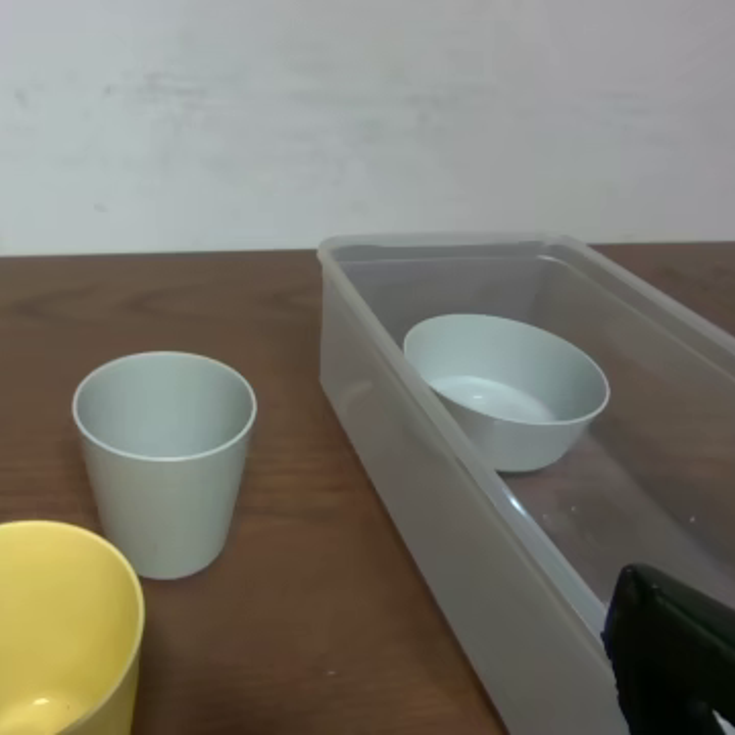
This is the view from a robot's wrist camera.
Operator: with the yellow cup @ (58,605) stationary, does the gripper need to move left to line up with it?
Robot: yes
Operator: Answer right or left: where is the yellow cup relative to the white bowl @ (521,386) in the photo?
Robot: left
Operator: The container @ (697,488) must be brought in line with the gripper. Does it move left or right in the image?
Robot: left
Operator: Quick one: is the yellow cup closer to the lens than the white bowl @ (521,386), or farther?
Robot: closer
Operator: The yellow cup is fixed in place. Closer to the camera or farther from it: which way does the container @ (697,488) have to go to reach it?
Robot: closer
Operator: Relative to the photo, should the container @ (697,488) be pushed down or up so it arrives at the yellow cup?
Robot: down
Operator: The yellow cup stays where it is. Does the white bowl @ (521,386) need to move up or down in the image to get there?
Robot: down
